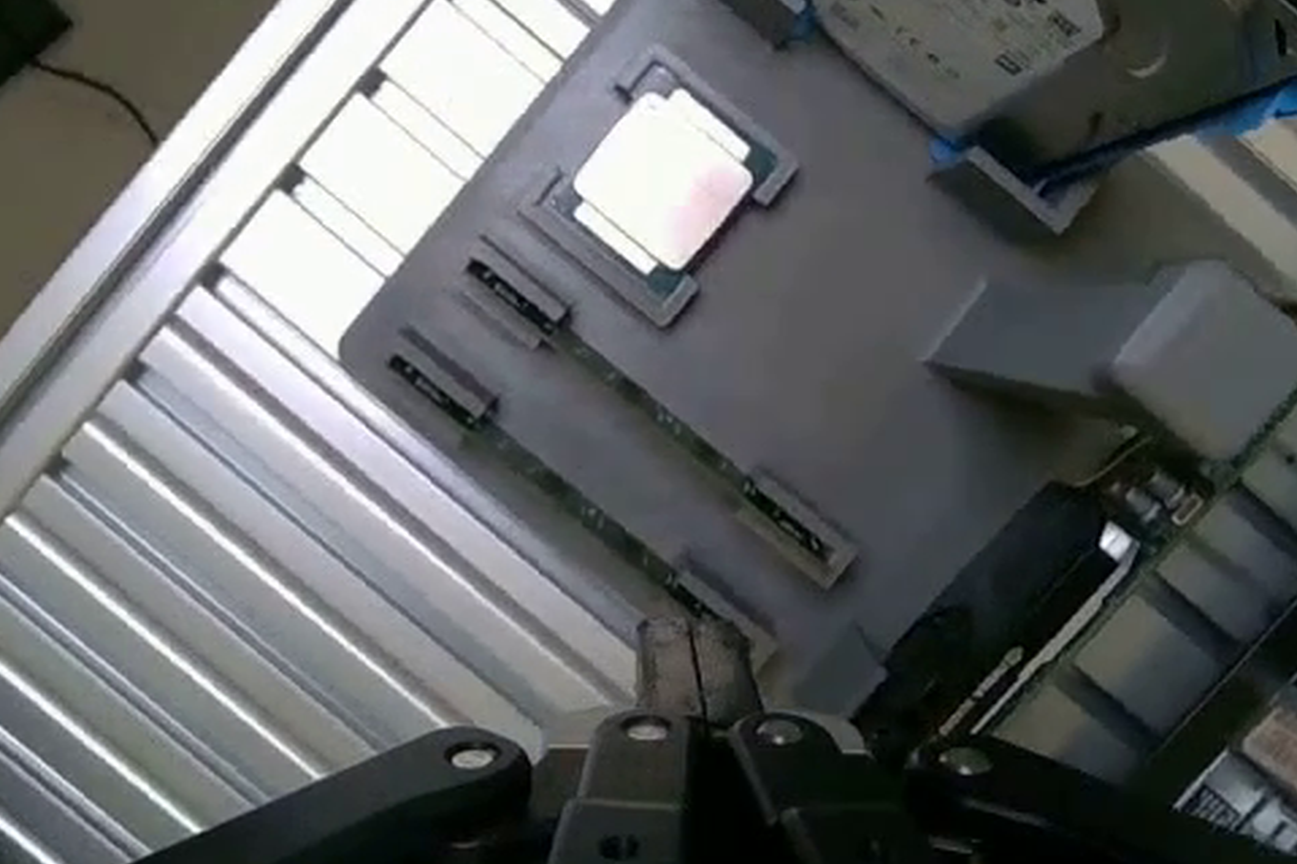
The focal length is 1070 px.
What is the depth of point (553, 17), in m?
0.33
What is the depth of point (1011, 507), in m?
0.33
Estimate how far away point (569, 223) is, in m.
0.32
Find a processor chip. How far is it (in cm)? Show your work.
Location: (667, 174)
Opposite edges: (605, 135), (720, 227)
Apparent span = √((720 - 605)² + (227 - 135)²) = 147 px
Actual span ≈ 4.3 cm
Distance from the camera = focal length × actual span / apparent span = 1070 × 4.3 / 147 = 31.3 cm
